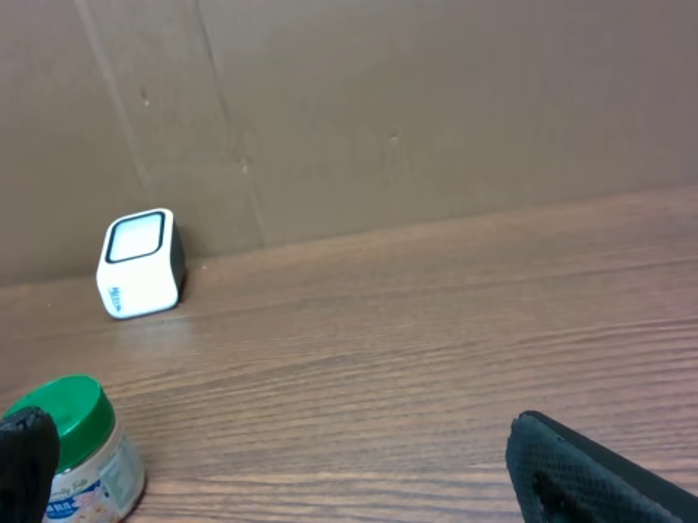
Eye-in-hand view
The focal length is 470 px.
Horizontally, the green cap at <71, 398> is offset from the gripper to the left.
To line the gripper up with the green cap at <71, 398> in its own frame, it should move 13 cm to the left and 13 cm down.
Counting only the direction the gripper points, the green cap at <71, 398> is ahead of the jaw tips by 16 cm.
